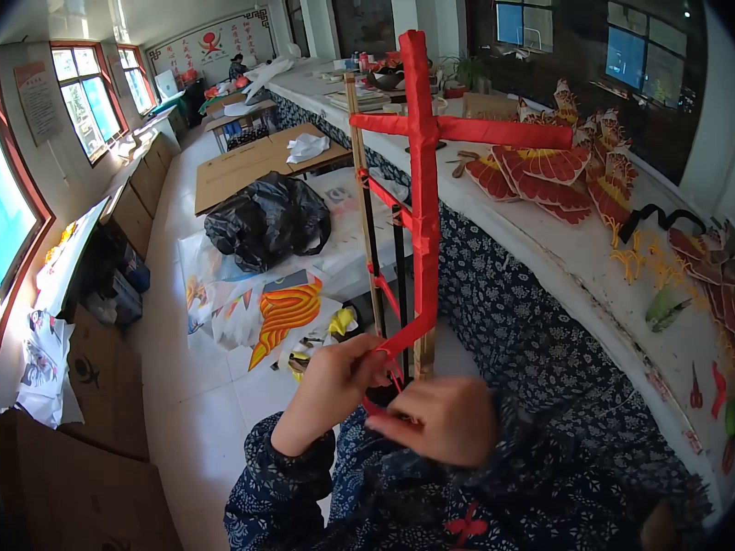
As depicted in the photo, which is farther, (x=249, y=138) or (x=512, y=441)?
(x=249, y=138)

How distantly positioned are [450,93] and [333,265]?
130.2 cm

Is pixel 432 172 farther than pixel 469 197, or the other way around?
pixel 469 197

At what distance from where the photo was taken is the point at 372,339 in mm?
293

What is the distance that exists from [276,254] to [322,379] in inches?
28.07

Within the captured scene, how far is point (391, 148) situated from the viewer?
3.215 ft

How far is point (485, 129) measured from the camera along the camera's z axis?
182 millimetres

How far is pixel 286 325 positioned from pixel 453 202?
0.667 meters

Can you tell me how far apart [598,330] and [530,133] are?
55.3cm

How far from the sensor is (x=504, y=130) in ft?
0.582

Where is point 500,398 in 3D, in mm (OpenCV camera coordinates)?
(130, 120, 238)

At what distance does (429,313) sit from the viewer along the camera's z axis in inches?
12.18

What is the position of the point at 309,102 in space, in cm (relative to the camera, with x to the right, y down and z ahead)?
(-38.4, -115.9, 162.7)

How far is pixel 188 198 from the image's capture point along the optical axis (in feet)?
11.609

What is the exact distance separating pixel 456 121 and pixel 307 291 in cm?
75.5

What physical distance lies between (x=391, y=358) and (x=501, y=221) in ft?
1.764

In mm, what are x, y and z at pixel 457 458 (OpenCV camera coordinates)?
(80, 162, 205)

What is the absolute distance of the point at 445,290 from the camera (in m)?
1.132

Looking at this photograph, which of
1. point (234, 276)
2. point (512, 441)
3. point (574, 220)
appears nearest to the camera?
point (512, 441)

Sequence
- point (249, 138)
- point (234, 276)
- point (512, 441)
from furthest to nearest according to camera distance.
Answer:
1. point (249, 138)
2. point (234, 276)
3. point (512, 441)

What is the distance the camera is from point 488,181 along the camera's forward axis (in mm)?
712

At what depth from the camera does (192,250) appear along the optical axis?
1.015m

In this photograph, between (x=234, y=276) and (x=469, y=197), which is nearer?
(x=469, y=197)
